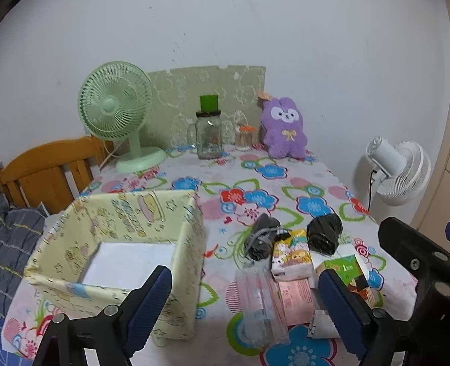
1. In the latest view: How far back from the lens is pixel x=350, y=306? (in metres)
0.063
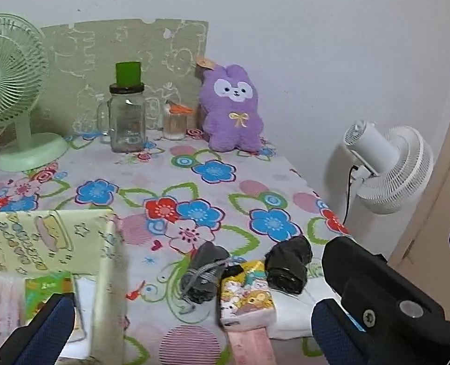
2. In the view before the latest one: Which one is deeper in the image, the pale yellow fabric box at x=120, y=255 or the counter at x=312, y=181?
counter
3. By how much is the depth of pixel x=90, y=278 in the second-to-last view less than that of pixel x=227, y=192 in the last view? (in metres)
0.244
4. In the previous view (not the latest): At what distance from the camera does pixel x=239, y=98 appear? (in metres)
0.663
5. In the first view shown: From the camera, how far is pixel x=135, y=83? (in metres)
0.429
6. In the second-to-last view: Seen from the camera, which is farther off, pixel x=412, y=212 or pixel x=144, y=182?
pixel x=412, y=212
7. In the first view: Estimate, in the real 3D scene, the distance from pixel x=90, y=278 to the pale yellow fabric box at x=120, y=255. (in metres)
0.062
